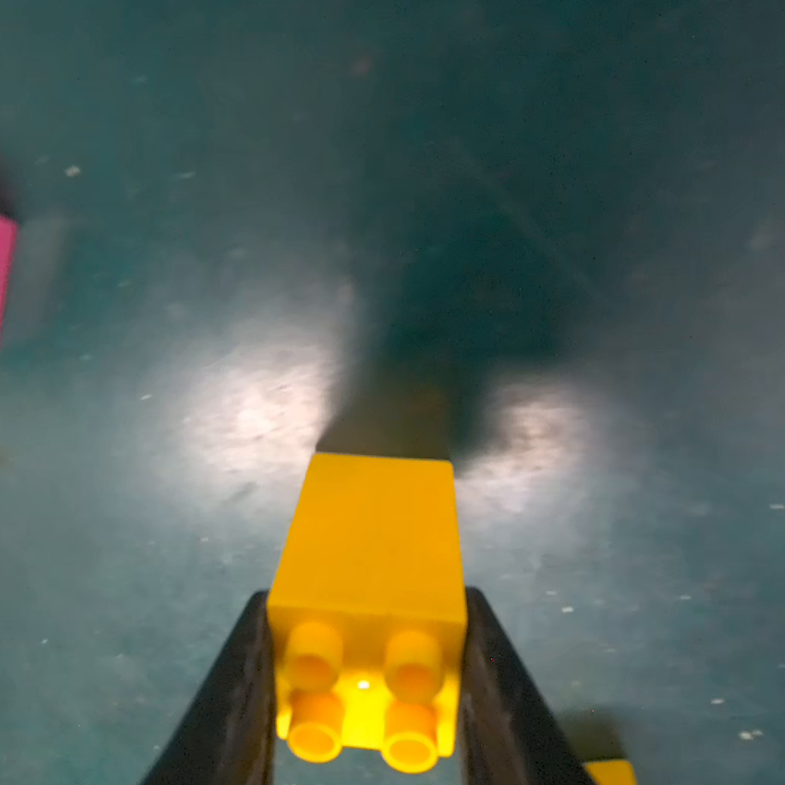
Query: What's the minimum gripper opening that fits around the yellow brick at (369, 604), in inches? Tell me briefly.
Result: The real-world width of the yellow brick at (369, 604) is close to 1.2 inches.
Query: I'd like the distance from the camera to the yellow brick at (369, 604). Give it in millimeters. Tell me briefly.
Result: The yellow brick at (369, 604) sits 80 millimeters from the camera.
